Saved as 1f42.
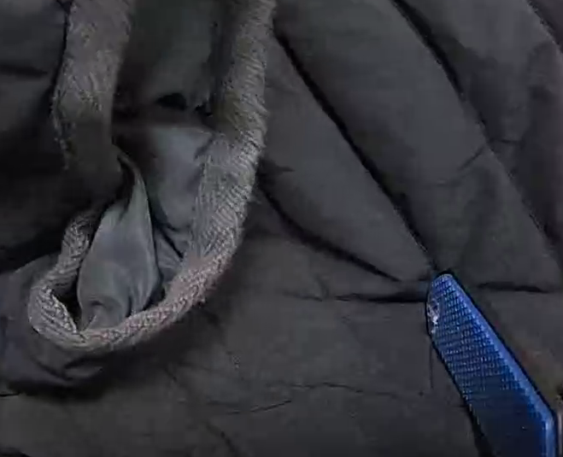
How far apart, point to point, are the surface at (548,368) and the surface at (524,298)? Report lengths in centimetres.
2.5 cm.
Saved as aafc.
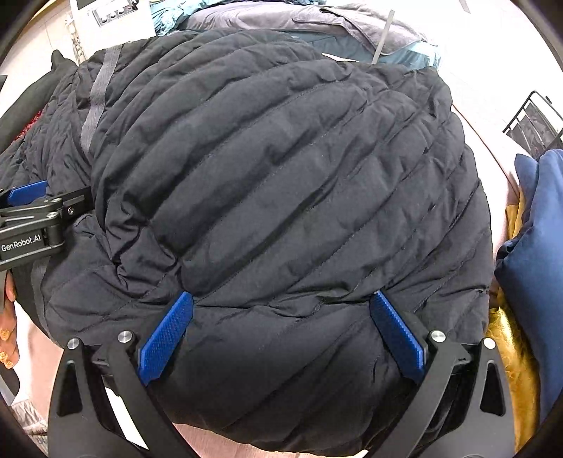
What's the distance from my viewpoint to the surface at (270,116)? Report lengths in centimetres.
8.8 cm.
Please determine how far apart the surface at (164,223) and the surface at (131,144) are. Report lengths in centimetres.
4.7 cm.
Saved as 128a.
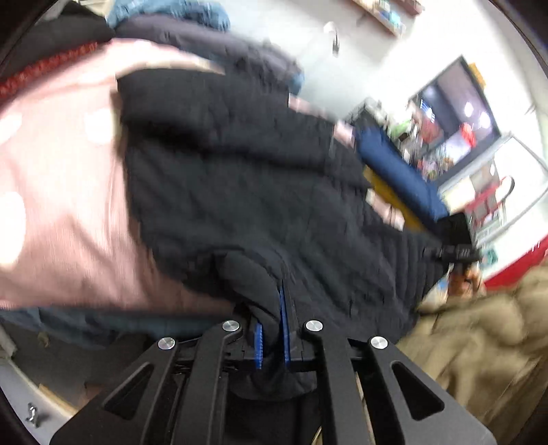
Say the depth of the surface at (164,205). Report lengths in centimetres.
16.1 cm.
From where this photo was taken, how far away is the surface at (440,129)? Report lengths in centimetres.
321.6 cm.
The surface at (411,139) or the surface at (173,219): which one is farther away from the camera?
The surface at (411,139).
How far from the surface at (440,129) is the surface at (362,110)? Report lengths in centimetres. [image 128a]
397.2 cm.
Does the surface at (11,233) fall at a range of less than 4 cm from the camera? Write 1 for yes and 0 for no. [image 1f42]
0
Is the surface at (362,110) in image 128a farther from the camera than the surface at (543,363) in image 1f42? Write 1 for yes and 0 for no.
1
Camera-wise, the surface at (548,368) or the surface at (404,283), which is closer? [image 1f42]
The surface at (548,368).
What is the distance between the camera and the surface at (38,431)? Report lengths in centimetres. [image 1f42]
9.2 cm.
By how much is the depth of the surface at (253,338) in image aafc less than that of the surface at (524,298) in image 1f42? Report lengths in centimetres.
2.4 cm.
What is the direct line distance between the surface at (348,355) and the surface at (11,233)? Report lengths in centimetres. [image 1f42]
7.0 cm.
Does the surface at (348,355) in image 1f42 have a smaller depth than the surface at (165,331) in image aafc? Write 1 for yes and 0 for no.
0
